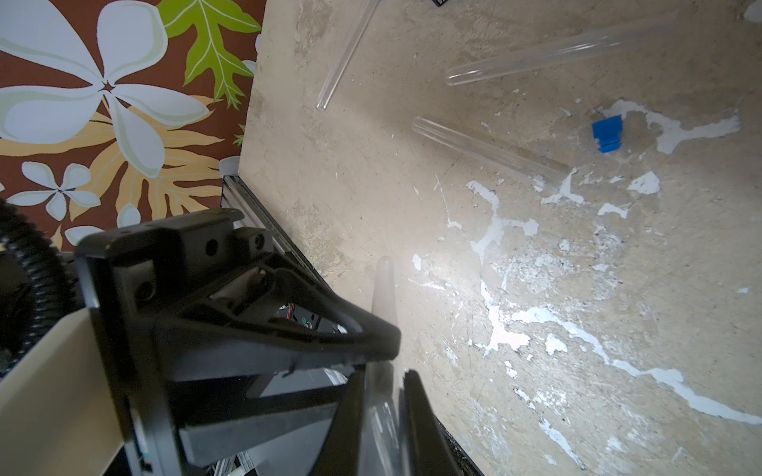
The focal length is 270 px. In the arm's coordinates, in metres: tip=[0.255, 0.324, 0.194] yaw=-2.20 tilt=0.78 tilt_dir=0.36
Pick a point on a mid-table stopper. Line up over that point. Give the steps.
Mid-table stopper: pixel (606, 134)
Spot straight below the gripper: (513, 287)
Gap right in the image ≈ 0.057 m
Gap up in the image ≈ 0.110 m
Image right, in the arm's axes = (cos(yaw), sin(yaw)) = (cos(-2.20), sin(-2.20)) = (-0.589, -0.808)
Image up, in the arm's axes = (-sin(yaw), cos(yaw)) = (0.808, -0.589)
Move = gap right × image right + gap up × image up = 0.057 × (-0.589, -0.808) + 0.110 × (0.808, -0.589) = (0.055, -0.111) m
New position = tip + move = (0.255, 0.324) + (0.055, -0.111) = (0.310, 0.213) m
Distance to move = √(0.055² + (-0.111)²) = 0.124 m
Lined up before the move (within 0.02 m)? 0.124 ≥ 0.02, so no
